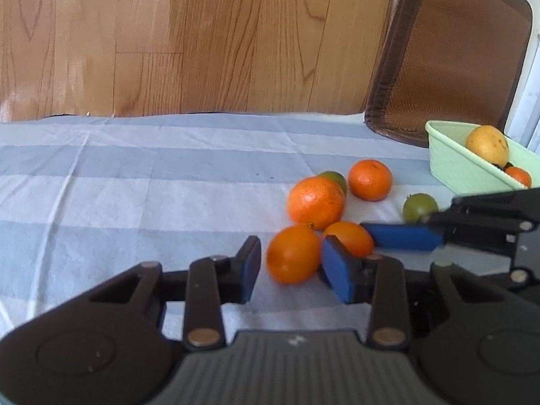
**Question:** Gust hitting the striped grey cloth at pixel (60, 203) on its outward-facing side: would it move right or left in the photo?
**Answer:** right

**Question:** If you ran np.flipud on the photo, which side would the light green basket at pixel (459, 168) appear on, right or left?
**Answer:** right

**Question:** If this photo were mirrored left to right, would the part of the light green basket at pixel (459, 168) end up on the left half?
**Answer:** yes

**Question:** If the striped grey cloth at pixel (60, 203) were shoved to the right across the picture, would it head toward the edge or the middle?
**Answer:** the middle

